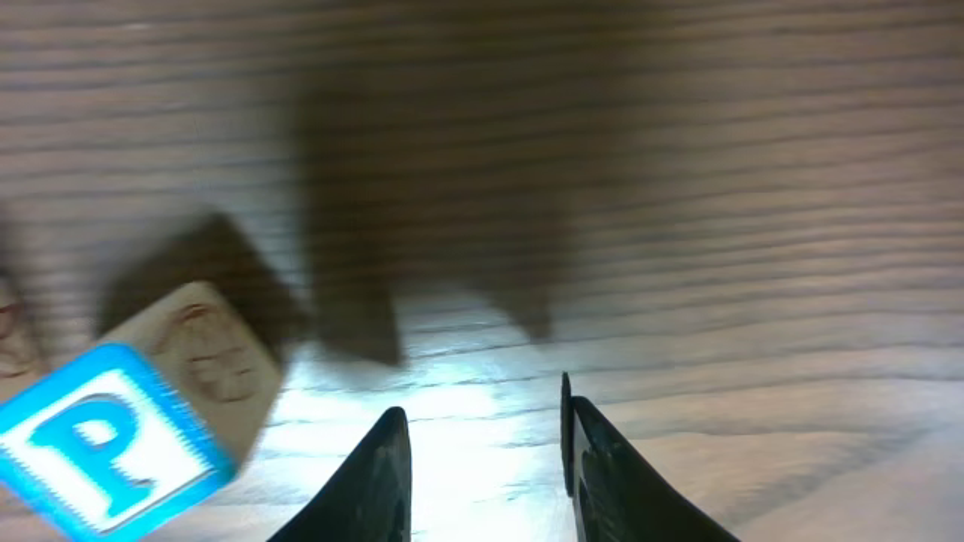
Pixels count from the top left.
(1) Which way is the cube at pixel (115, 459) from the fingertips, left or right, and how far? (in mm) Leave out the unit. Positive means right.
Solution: -57
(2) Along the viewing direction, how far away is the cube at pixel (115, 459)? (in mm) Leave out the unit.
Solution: 76
